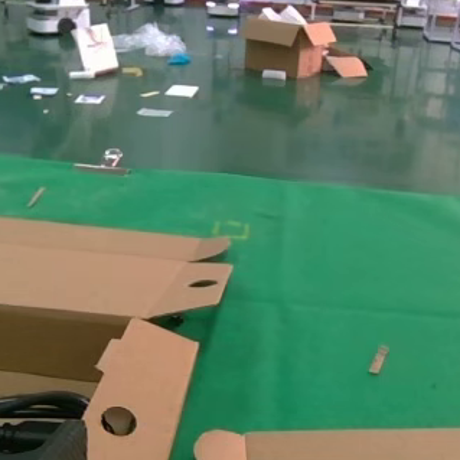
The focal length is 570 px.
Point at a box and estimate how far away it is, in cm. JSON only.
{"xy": [281, 46], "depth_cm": 407.9}
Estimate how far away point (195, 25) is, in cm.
531.9
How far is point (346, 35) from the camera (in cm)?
530.5
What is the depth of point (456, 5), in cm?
541.5
